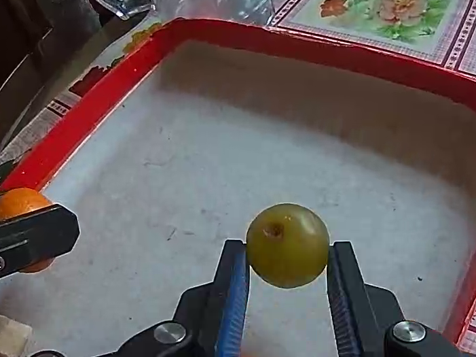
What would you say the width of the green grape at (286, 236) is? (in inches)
0.9 in.
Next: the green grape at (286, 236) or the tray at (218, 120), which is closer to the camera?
The green grape.
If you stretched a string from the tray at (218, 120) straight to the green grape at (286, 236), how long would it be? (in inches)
4.6 in.
